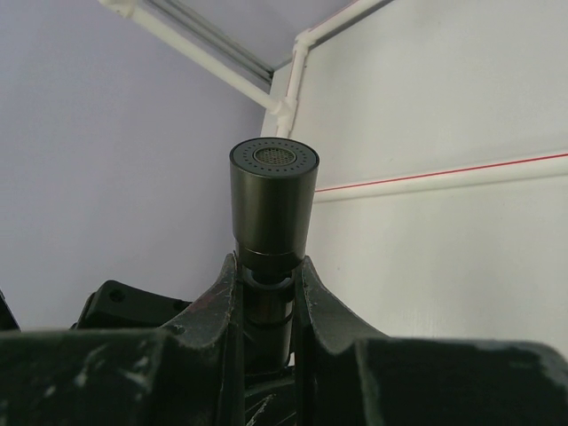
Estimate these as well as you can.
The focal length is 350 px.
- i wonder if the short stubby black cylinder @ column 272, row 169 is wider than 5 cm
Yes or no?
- No.
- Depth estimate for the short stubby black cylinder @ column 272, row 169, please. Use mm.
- 103 mm.
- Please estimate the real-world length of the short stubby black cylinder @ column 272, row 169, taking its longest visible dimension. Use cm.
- 5 cm.
